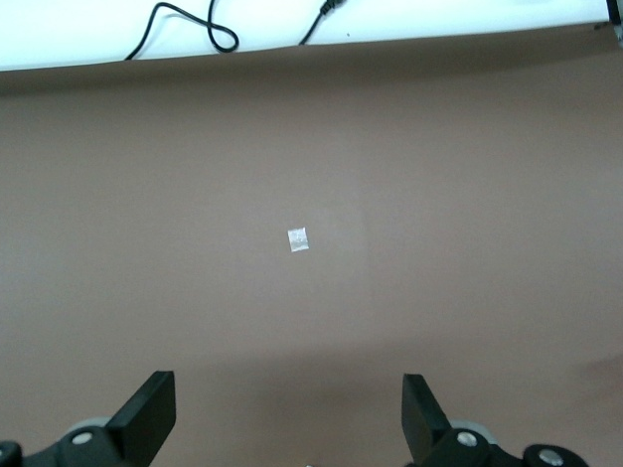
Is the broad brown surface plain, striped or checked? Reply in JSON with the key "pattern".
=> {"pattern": "plain"}
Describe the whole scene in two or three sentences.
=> A small whitish square piece lies near the middle of a broad, plain brownish surface. Two dark gripper fingers reach in from the bottom corners. Along the top is a bright white area with black cables on it.
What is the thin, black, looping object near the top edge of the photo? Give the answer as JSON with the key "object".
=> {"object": "cable"}
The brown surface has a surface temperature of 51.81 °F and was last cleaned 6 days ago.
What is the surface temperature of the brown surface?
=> 51.81 °F
Calculate the distance from the small pale scrap at (298, 238) to point (601, 451).
=> Around 482 millimeters.
